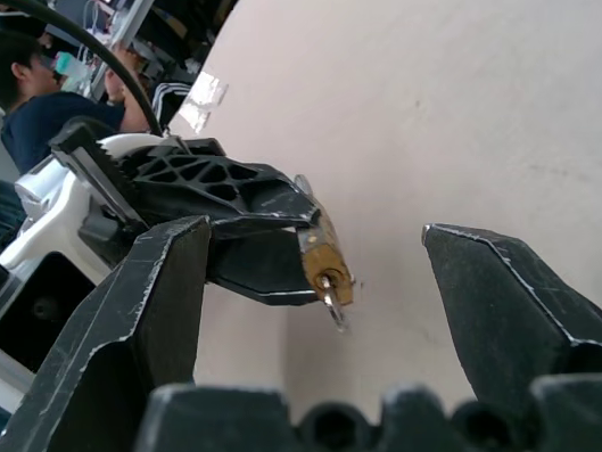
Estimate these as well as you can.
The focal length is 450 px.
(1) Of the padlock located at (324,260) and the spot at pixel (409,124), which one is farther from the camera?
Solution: The spot at pixel (409,124)
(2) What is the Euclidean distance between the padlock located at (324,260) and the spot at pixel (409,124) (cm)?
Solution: 15.4 centimeters
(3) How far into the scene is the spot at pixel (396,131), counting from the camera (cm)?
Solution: 25.2 centimeters
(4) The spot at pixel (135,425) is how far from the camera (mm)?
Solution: 69 millimeters
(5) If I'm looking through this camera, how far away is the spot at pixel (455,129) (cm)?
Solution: 21.8 centimeters
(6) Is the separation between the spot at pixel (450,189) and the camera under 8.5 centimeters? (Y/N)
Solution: N
